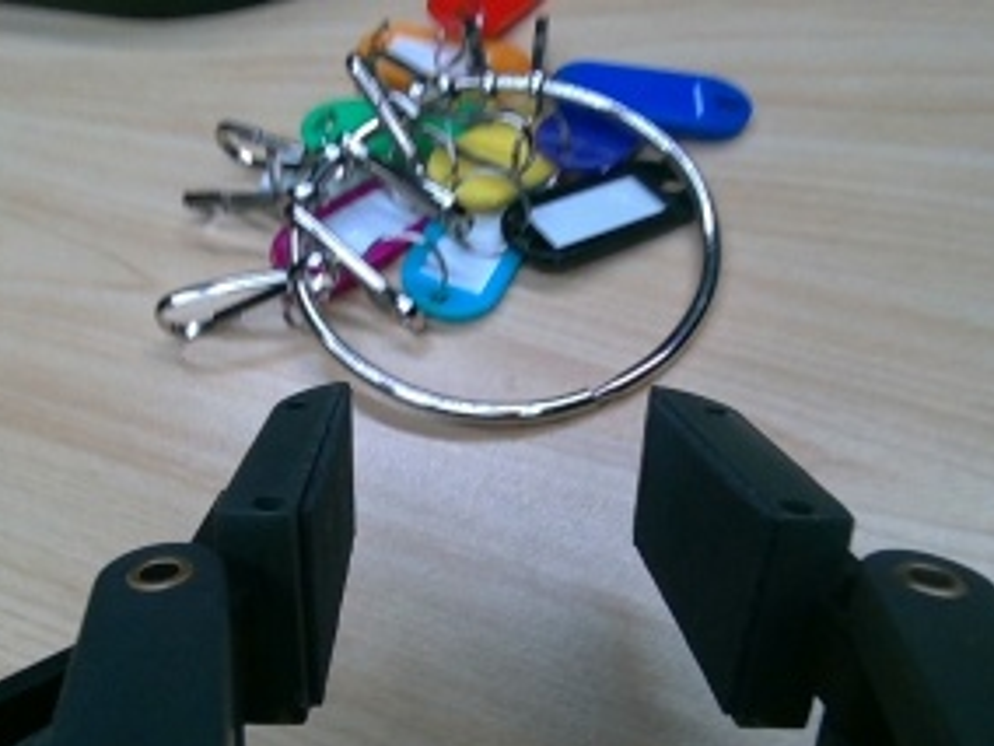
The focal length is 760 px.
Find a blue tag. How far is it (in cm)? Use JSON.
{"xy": [456, 274], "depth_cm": 15.7}
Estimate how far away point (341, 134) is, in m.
0.17
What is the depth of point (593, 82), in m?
0.18
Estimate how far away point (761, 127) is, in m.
0.18
